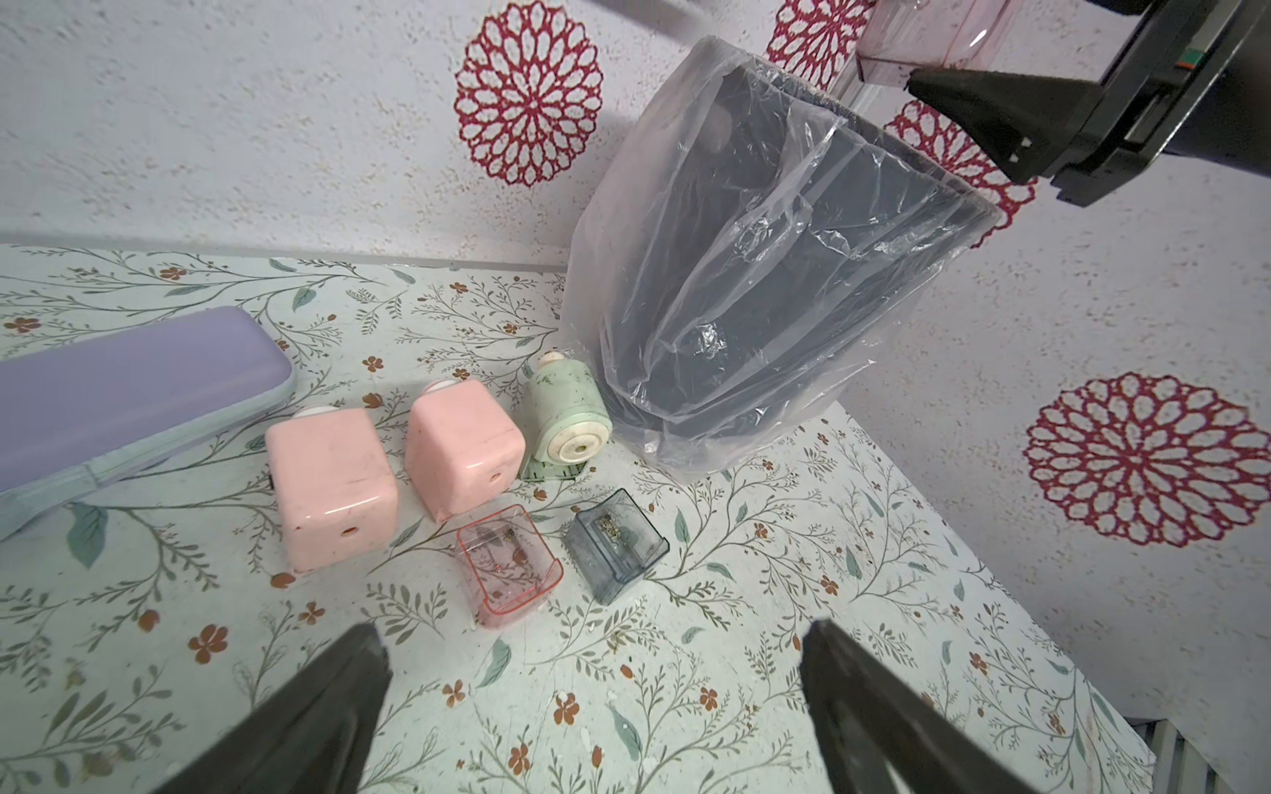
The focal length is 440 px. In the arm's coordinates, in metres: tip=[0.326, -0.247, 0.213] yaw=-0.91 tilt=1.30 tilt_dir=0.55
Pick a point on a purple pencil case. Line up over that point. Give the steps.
Purple pencil case: pixel (121, 398)
Where the gripper would land: (462, 789)
Offset right in the image ≈ -0.228 m
Offset up in the image ≈ 0.145 m
Image right, in the arm's axes = (cos(yaw), sin(yaw)) = (cos(-0.91), sin(-0.91)) = (0.614, -0.790)
Image up, in the arm's axes = (-sin(yaw), cos(yaw)) = (0.790, 0.614)
Move = offset right × image right + offset up × image up = -0.228 × (0.614, -0.790) + 0.145 × (0.790, 0.614) = (-0.025, 0.269) m
Goal = tip + move = (0.326, -0.247) + (-0.025, 0.269) = (0.301, 0.022) m
Distance to move = √((-0.025)² + 0.269²) = 0.270 m
Lined up before the move (within 0.02 m)? 0.270 ≥ 0.02, so no
